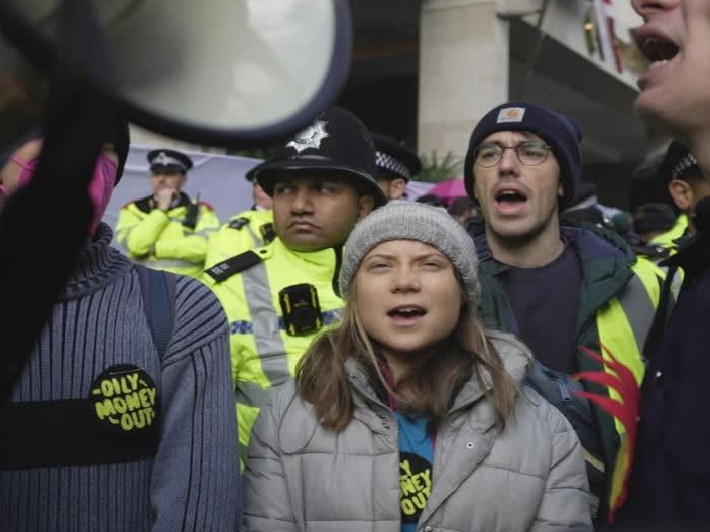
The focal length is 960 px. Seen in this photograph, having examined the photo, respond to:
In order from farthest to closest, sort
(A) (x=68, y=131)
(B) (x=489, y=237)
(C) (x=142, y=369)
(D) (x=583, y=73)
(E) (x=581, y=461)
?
(D) (x=583, y=73), (B) (x=489, y=237), (E) (x=581, y=461), (C) (x=142, y=369), (A) (x=68, y=131)

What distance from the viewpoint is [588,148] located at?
92.9 ft

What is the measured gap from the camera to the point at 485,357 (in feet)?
8.71

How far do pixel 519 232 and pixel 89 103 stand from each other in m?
3.01

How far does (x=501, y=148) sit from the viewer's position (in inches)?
151

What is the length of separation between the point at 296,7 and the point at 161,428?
55.6 inches

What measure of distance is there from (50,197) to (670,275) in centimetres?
134

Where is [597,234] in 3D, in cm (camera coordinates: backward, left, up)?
(-403, -100, 13)

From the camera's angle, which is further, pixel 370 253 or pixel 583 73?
pixel 583 73

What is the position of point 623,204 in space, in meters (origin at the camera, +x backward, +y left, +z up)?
(-31.35, -8.61, 1.99)

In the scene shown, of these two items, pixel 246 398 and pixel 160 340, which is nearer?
pixel 160 340

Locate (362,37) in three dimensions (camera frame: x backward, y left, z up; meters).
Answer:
(-17.47, -0.13, 4.17)

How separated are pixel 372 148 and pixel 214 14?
9.42ft

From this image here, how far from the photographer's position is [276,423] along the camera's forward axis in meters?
2.56

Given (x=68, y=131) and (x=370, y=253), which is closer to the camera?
(x=68, y=131)

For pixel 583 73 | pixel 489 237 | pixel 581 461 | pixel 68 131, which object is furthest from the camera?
pixel 583 73

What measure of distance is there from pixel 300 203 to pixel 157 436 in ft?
5.32

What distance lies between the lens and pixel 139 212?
7.34m

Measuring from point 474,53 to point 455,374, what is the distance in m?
12.3

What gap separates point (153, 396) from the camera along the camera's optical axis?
210 cm

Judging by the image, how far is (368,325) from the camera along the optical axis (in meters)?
2.74

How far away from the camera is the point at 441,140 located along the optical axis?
1436 centimetres

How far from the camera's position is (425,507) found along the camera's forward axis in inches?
93.4
